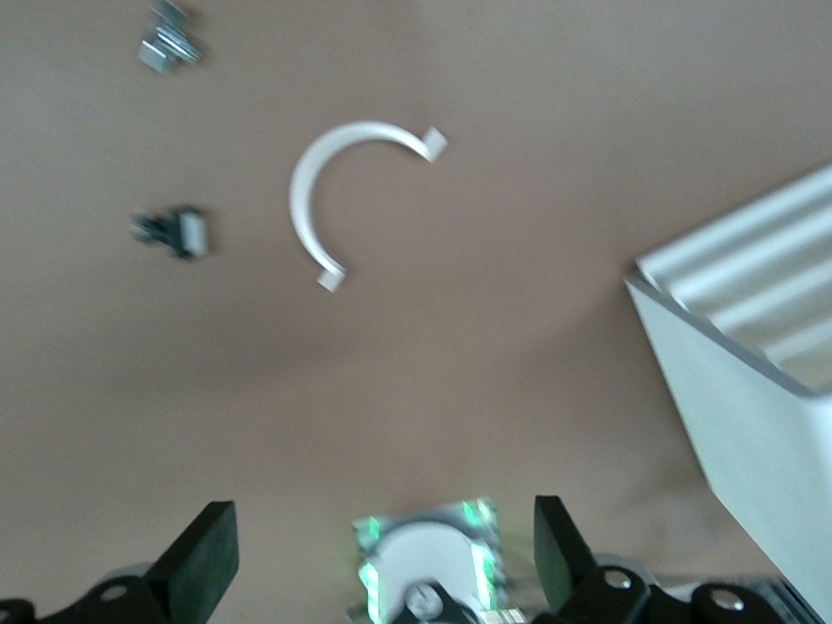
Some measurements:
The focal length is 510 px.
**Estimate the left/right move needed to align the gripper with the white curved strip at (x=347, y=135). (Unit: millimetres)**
62 millimetres to the left

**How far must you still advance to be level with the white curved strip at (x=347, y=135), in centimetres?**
35.3 centimetres

